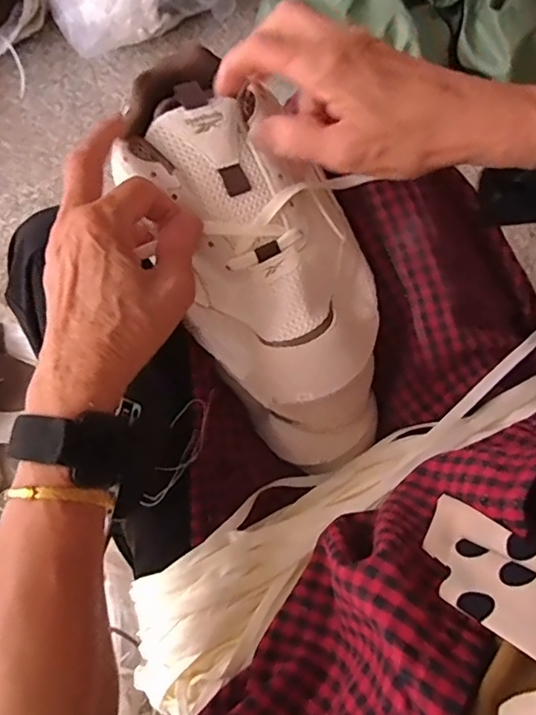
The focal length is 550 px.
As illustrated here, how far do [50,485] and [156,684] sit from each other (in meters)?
0.176

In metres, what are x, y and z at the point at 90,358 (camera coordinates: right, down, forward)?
(-0.089, 0.001, 0.279)

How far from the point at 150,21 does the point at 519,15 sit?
0.627 metres

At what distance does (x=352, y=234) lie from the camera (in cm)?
37.7

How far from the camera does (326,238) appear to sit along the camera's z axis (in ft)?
1.178

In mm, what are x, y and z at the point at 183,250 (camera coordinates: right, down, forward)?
(-48, -61, 320)

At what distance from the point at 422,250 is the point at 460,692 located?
27.0 cm

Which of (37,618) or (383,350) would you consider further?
(383,350)

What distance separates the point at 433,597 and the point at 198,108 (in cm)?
31.5

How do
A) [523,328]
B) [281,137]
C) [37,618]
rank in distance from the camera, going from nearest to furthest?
[37,618] → [281,137] → [523,328]

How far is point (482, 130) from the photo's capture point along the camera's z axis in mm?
289

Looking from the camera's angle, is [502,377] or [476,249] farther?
[476,249]

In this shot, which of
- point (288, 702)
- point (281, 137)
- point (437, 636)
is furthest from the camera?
point (281, 137)

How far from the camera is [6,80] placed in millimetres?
1077

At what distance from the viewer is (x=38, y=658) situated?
0.760 feet

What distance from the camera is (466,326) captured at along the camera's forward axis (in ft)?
1.205

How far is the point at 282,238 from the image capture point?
34.7cm

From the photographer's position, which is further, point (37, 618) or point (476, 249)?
point (476, 249)

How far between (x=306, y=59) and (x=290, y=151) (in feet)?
0.153

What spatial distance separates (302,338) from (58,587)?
0.610 ft

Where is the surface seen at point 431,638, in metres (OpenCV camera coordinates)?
(0.065, 0.112, 0.213)

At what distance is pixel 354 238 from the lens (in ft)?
1.255

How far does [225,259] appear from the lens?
35.1 cm
